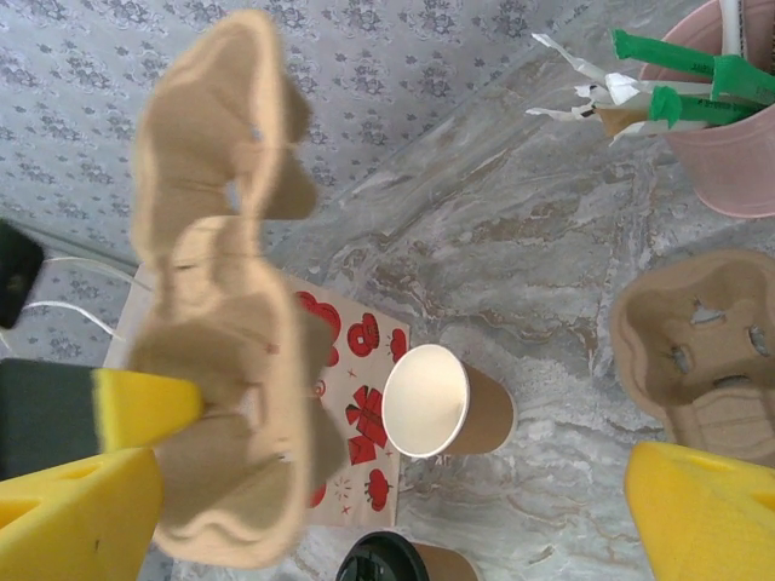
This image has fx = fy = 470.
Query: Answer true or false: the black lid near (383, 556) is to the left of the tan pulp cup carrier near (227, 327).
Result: False
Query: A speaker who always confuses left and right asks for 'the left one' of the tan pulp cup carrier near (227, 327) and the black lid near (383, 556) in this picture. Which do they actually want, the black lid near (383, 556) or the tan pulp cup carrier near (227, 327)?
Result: The black lid
